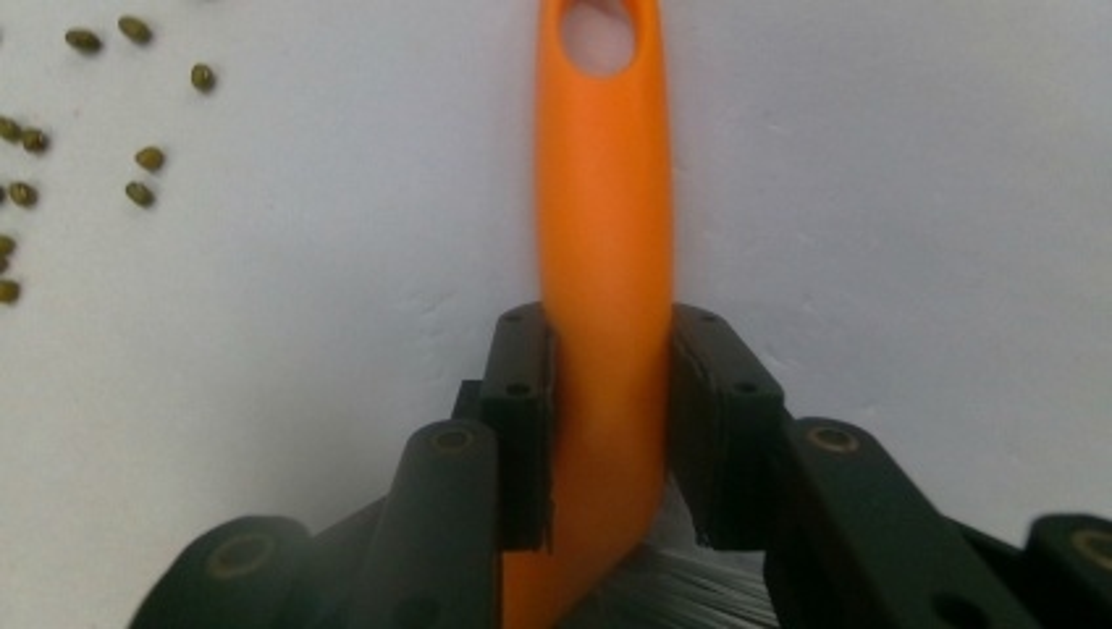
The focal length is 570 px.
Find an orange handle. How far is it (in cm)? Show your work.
Location: (604, 166)
Endpoints: (547, 312), (670, 320)
Span in pixels = √((670 - 547)² + (320 - 312)²) = 123 px
Real span ≈ 1.9 cm
Distance = focal length · real span / span in pixels = 570 · 1.9 / 123 = 8.8 cm
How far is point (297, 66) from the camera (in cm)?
11.7
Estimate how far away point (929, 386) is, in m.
0.11
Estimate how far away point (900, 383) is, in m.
0.11
